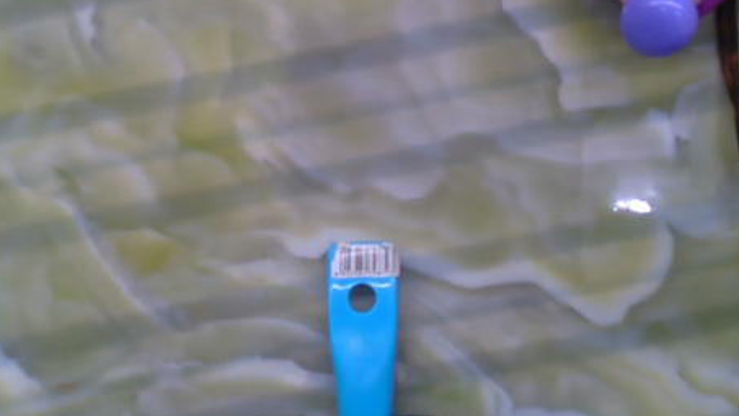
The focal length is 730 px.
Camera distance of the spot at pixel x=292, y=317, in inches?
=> 10.6 inches
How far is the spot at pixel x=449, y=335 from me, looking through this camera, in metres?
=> 0.270 metres
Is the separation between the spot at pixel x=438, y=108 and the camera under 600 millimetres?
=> Yes
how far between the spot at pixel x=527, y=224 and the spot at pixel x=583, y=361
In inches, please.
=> 2.2 inches
